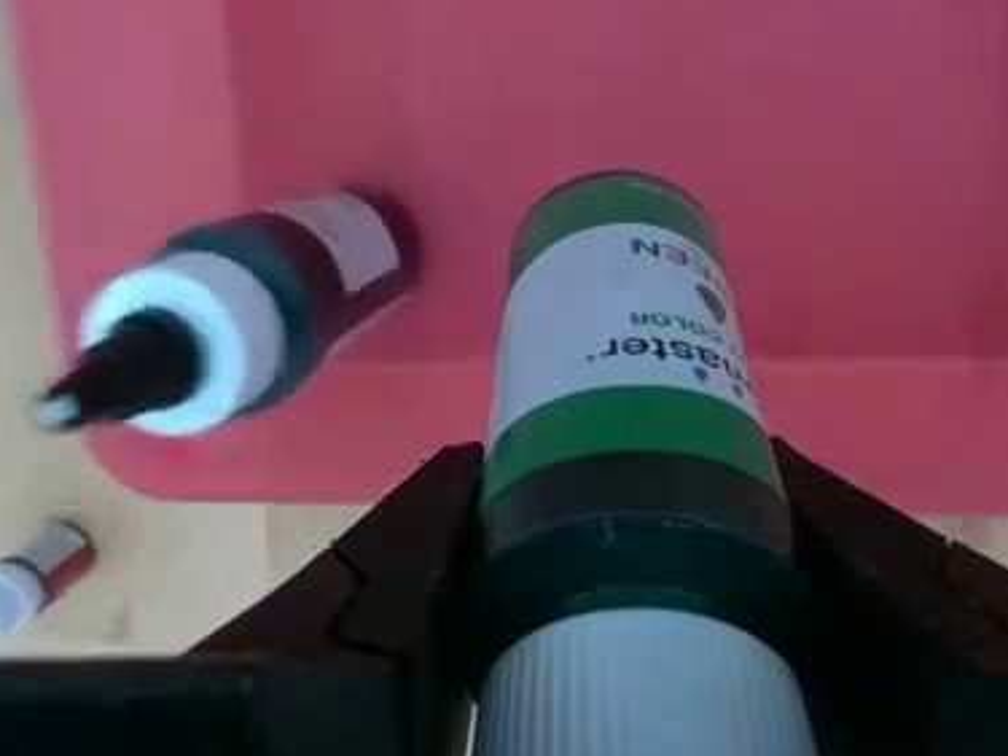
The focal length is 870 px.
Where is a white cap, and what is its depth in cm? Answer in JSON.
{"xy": [638, 695], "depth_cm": 6.6}
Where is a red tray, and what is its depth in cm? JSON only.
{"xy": [974, 41], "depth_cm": 19.2}
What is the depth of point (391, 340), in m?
0.231
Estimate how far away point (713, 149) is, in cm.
20.6
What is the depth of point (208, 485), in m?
0.252
